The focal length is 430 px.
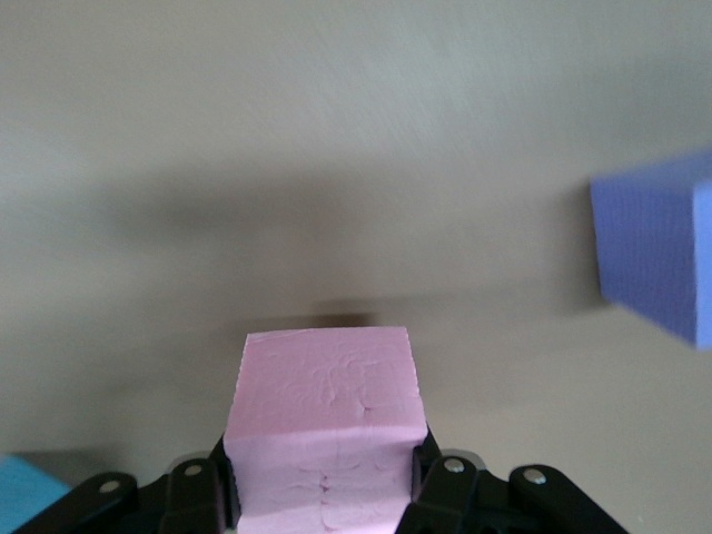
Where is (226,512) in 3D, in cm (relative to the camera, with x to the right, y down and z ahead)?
(-3.7, 6.9, 12.1)

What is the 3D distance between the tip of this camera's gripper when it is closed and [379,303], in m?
0.059

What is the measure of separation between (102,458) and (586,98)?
0.279 metres

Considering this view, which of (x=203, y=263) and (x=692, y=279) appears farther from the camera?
(x=203, y=263)

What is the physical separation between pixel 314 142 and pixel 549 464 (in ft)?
0.673

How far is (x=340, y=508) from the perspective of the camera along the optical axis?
5.10 inches

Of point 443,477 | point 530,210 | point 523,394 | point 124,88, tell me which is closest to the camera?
point 443,477

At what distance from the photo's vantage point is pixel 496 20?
0.550ft

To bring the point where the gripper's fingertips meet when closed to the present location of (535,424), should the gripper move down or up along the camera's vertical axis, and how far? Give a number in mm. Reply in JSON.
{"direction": "down", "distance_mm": 21}

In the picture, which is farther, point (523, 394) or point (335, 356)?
point (523, 394)

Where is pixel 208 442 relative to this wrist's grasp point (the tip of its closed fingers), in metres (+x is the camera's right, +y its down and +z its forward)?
(-0.064, 0.026, 0.049)

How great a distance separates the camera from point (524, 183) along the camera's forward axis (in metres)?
0.186

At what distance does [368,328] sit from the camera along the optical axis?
0.537ft

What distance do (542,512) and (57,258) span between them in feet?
0.655

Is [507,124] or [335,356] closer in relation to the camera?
[335,356]

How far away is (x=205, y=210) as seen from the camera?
18.1cm

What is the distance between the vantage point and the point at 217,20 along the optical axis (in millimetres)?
161

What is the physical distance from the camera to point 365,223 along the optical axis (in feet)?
0.613

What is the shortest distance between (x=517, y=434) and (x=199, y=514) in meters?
0.181

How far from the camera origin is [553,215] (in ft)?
0.627

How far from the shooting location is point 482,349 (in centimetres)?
20.8

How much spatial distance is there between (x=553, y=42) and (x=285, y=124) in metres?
0.113

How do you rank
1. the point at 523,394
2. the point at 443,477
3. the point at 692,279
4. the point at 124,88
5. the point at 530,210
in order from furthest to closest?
the point at 523,394 → the point at 530,210 → the point at 124,88 → the point at 692,279 → the point at 443,477

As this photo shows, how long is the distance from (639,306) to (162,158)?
201 millimetres

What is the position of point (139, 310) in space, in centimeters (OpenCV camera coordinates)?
(-9.8, 1.9, 19.1)

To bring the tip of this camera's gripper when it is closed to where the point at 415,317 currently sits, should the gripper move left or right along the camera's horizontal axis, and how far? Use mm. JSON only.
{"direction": "right", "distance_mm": 37}

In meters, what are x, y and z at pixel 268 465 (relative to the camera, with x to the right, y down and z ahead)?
(-0.026, 0.056, 0.122)
